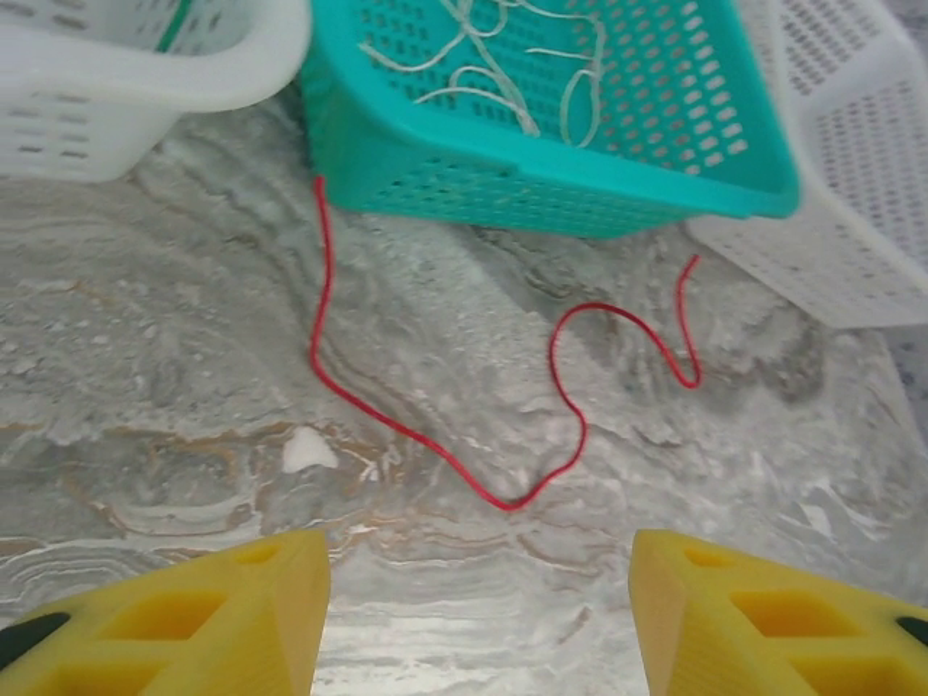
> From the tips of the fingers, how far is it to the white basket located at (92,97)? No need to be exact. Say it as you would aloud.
twelve centimetres
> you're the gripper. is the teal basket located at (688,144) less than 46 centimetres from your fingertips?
yes
